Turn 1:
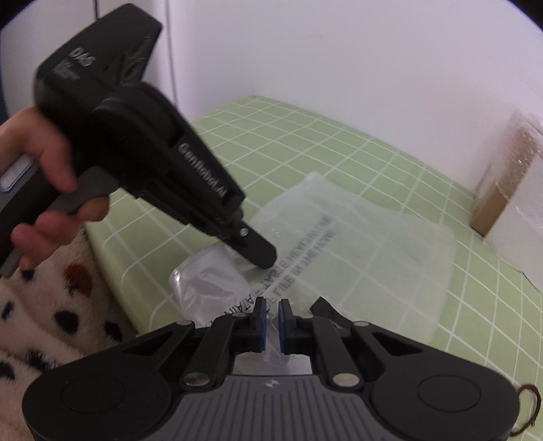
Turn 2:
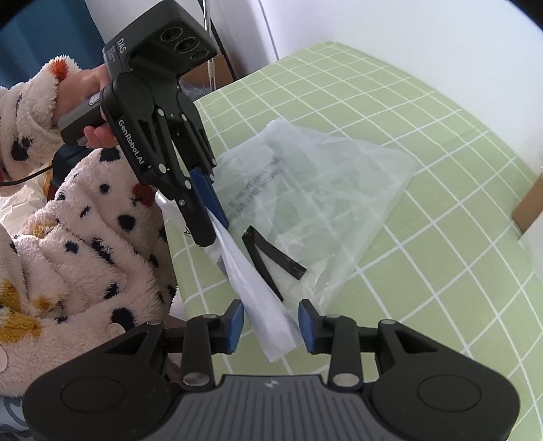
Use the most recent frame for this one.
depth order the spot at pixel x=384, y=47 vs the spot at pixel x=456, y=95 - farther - the spot at pixel x=384, y=47
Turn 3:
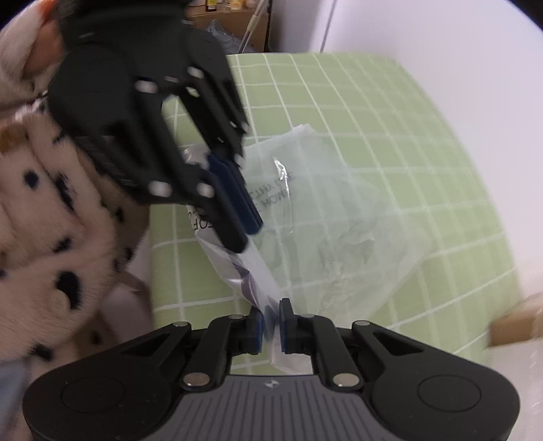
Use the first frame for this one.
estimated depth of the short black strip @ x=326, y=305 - 179 mm
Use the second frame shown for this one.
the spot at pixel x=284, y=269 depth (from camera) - 212 mm
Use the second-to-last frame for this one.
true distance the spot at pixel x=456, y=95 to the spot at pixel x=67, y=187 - 551 mm
